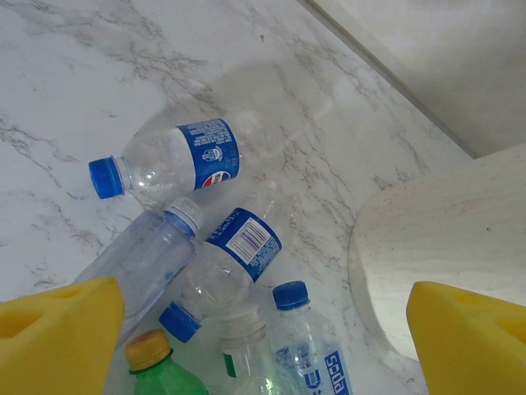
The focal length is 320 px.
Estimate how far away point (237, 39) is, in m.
0.37
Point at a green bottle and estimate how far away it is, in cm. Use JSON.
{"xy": [149, 353], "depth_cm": 22.5}
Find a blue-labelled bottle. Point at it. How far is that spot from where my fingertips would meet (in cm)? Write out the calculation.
Where the fingertips would meet: at (265, 296), depth ~ 9.5 cm
Blue-labelled bottle: at (306, 341), depth ~ 28.6 cm
Forward = object depth - fingertip depth = 28.6 - 9.5 = 19.1 cm
Right of the fingertips ~ 3.9 cm
Down from the fingertips ~ 10.1 cm
Distance = sqrt(forward**2 + right**2 + down**2) = sqrt(19.1**2 + 3.9**2 + 10.1**2) = 22.0 cm
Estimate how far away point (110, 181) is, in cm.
24.2
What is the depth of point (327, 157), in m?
0.40
